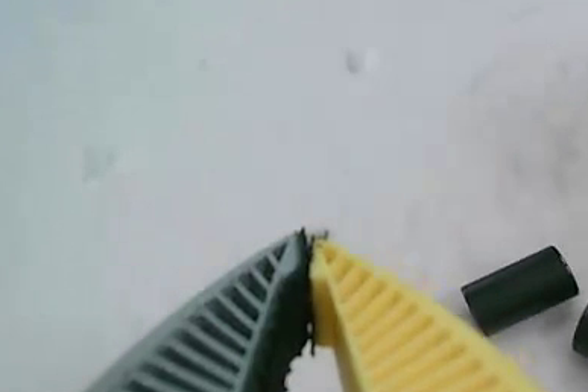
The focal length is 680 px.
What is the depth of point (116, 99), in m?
0.360
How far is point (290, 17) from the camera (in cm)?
36.0
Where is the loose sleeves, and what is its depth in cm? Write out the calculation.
Position in the image: (517, 287)
Endpoints: (470, 313), (569, 268)
Size in the image = √((569 - 470)² + (313 - 268)²) = 109 px
Actual size ≈ 3.5 cm
Distance from the camera = focal length × actual size / size in the image = 680 × 3.5 / 109 = 21.8 cm
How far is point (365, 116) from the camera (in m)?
0.298
